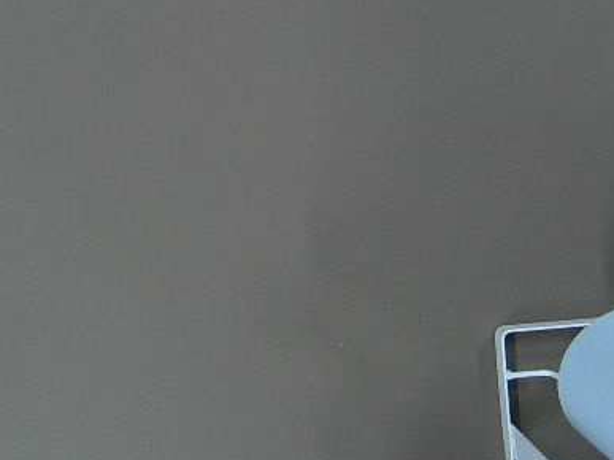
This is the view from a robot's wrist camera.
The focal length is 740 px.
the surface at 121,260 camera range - 0.441 meters.
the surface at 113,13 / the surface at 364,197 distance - 0.186 meters.
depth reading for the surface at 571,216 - 0.446 meters.
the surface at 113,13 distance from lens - 0.437 meters.
